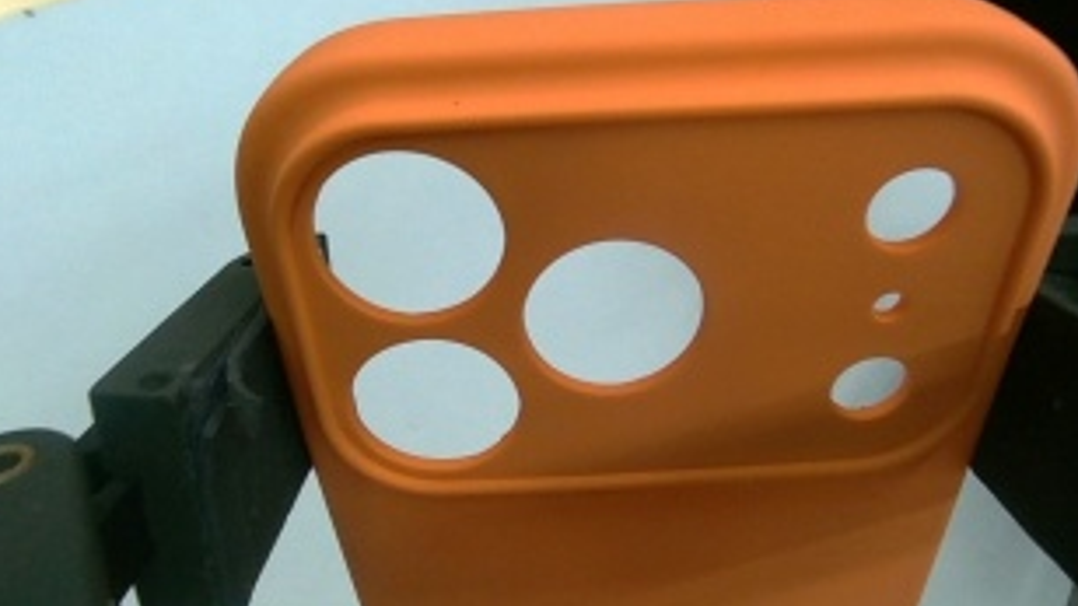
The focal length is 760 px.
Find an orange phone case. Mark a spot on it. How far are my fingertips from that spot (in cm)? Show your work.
Where the fingertips would meet: at (616, 283), depth ≈ 11.2 cm
Orange phone case: at (687, 537), depth ≈ 9.1 cm
Forward = object depth − fingertip depth = 9.1 − 11.2 = -2.1 cm
Right of the fingertips ≈ 0.7 cm
Down from the fingertips ≈ 3.0 cm
Total distance = √(forward² + right² + down²) = √((-2.1)² + 0.7² + 3.0²) = 3.7 cm
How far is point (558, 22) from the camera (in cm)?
6.6
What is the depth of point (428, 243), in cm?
33.0
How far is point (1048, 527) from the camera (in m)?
0.080
